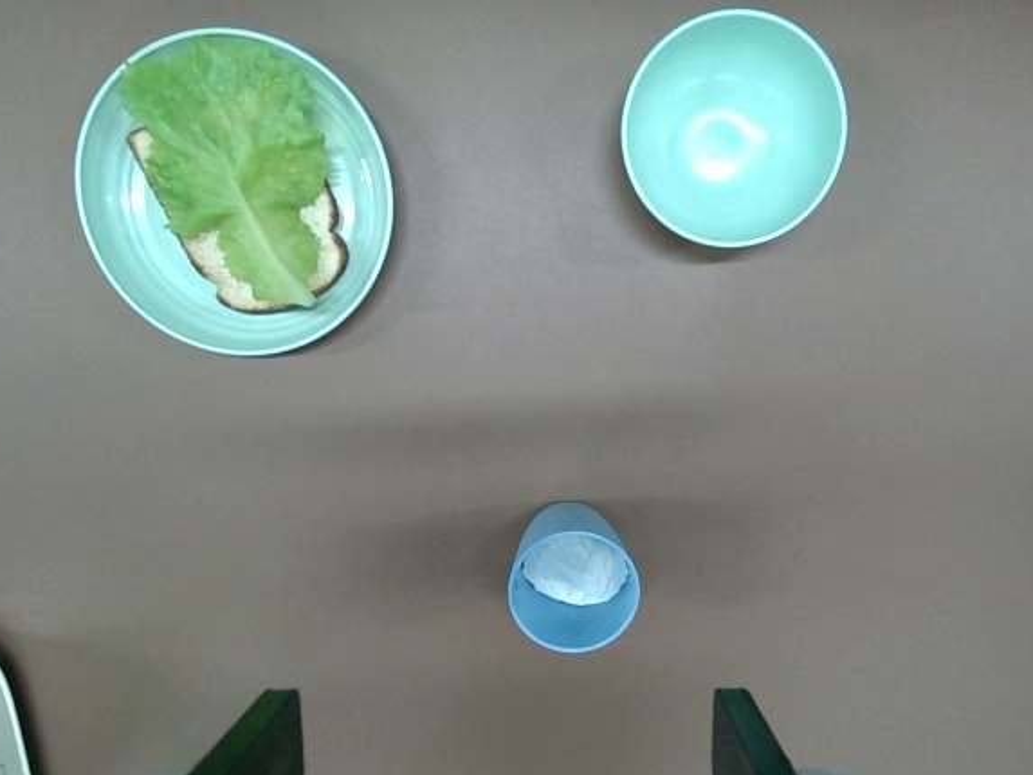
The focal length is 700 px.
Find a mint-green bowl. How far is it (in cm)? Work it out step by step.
Position in the image: (734, 125)
Opposite edges: (622, 127), (846, 127)
Size in pixels = 846 - 622 = 224 px
Actual size ~ 13.5 cm
Distance from the camera = focal length * actual size / size in pixels = 700 * 13.5 / 224 = 42.2 cm
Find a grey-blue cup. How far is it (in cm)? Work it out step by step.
Position in the image: (561, 626)
Opposite edges: (511, 578), (637, 578)
Size in pixels = 637 - 511 = 126 px
Actual size ~ 8.6 cm
Distance from the camera = focal length * actual size / size in pixels = 700 * 8.6 / 126 = 47.8 cm
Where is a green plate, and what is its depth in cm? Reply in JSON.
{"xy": [141, 256], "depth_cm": 46.2}
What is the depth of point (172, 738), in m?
0.546
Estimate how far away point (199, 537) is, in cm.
51.4
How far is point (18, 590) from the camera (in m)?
0.518
